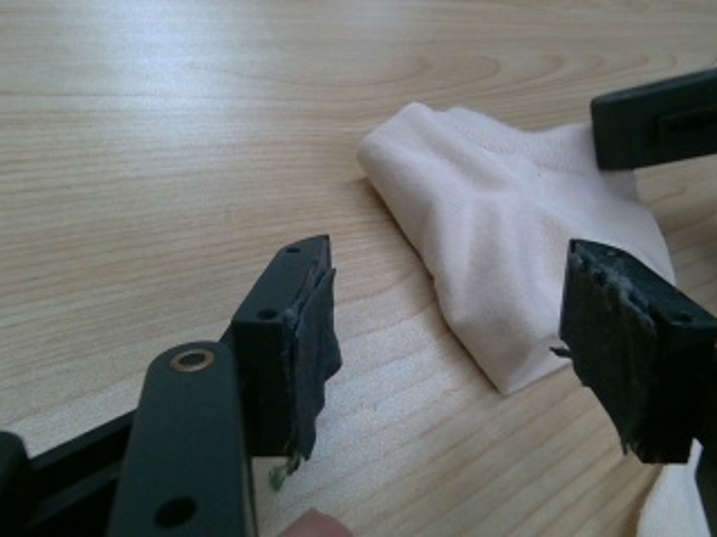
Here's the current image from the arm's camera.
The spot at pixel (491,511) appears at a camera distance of 105mm.
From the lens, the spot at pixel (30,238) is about 114mm away.
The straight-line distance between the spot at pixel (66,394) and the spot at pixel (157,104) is 89mm.
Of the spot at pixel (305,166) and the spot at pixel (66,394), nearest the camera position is the spot at pixel (66,394).
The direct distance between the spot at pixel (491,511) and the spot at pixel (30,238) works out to 119mm.
